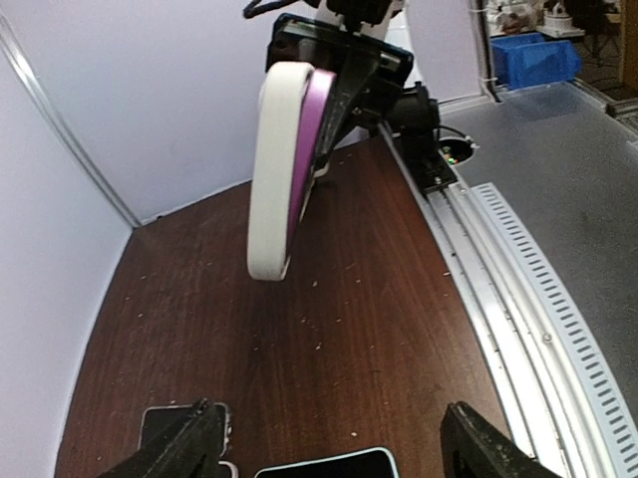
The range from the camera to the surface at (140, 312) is 57 centimeters.
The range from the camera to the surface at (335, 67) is 19 centimeters.
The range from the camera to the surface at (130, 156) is 75 centimeters.
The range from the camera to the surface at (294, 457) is 32 centimeters.
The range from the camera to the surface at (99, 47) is 54 centimeters.
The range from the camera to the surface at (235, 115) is 71 centimeters.
